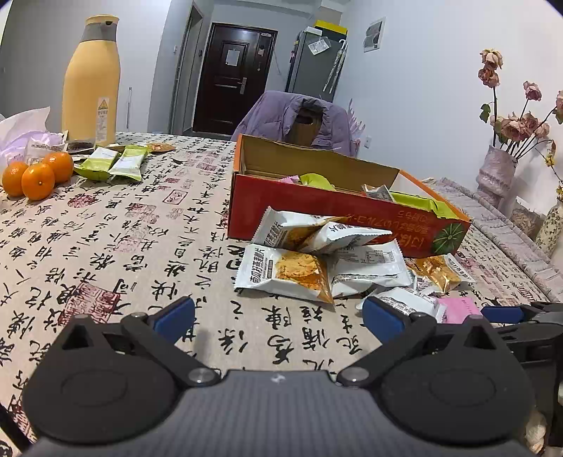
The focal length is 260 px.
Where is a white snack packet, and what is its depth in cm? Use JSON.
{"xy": [282, 272], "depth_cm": 22.6}
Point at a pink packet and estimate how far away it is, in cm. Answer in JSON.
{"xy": [458, 307], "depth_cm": 20.7}
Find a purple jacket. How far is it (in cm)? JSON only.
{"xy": [272, 115], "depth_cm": 116.8}
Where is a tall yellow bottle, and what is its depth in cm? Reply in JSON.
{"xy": [92, 75], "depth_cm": 35.6}
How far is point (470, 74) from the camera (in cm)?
83.6
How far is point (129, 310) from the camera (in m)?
0.16
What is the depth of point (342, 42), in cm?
247.5
